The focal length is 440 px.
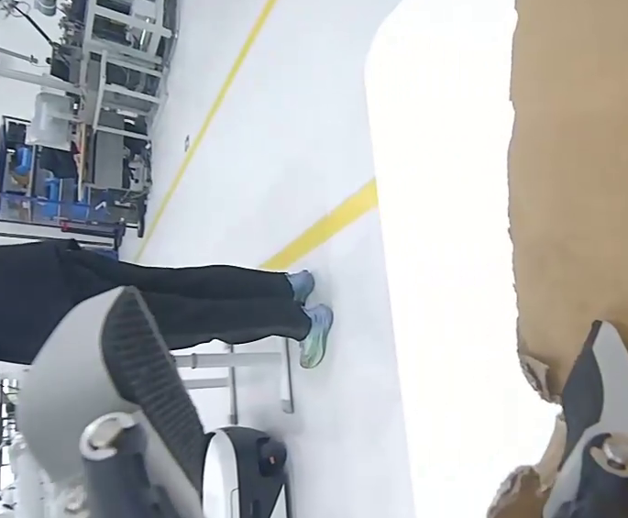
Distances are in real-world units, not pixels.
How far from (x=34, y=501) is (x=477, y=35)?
1720mm

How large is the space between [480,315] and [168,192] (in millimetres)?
4084

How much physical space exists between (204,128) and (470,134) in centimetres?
317.1

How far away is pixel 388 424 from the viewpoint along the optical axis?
135.3cm

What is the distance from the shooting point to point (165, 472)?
8.3 centimetres

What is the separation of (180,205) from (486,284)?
3674 mm

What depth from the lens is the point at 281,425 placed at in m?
1.965

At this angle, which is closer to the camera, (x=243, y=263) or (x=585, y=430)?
(x=585, y=430)

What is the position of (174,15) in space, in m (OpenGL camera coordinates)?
(-1.283, 2.253, -4.398)

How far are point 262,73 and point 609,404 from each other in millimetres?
2595

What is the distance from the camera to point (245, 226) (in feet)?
8.276

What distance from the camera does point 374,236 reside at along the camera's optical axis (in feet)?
4.959

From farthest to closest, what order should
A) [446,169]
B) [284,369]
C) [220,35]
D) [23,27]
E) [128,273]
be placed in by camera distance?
[23,27] → [220,35] → [284,369] → [128,273] → [446,169]

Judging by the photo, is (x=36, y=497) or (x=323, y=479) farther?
(x=323, y=479)

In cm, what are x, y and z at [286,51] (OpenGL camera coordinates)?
(-12.8, 99.6, -223.3)

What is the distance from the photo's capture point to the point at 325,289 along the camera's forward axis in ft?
5.764

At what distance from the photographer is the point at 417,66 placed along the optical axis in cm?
46.0

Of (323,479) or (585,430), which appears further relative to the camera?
(323,479)

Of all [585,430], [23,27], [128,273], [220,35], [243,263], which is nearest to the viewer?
[585,430]

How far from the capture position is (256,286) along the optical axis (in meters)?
1.551

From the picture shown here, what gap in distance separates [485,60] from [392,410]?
1171 millimetres

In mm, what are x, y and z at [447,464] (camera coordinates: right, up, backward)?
(118, -183, -363)

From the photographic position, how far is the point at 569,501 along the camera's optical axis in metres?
0.068
